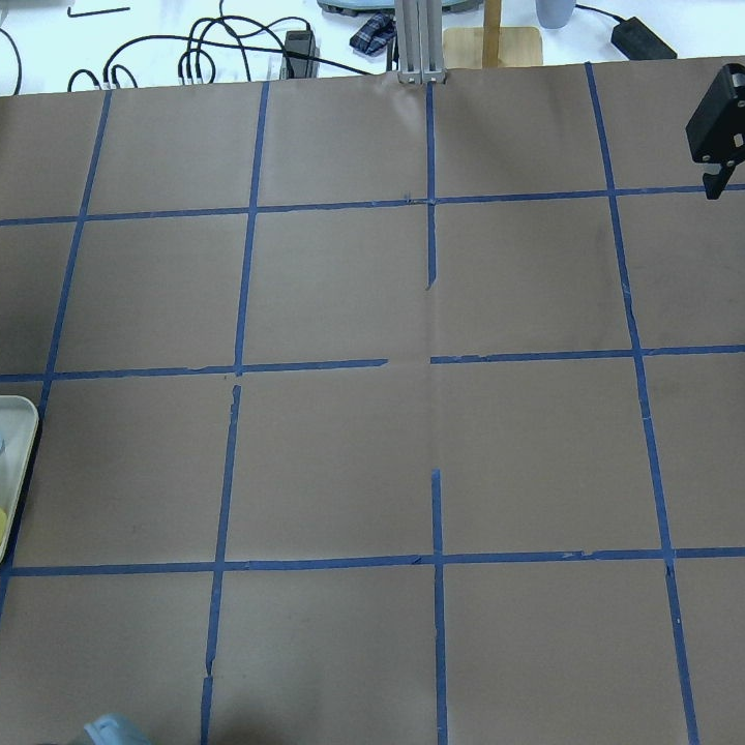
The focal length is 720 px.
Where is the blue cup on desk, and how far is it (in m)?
(553, 13), 1.181 m
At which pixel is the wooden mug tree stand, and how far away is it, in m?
(492, 45), 1.137 m
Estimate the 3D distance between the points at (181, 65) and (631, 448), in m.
0.937
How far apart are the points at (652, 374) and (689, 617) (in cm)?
27.6
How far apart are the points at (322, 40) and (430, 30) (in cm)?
32.3
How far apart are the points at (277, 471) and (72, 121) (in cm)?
65.7
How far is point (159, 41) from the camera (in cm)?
124.2
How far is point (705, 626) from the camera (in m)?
0.743
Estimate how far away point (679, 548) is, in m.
0.776
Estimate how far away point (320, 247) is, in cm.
95.7
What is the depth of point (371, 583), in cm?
77.7
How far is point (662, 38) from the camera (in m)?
1.161
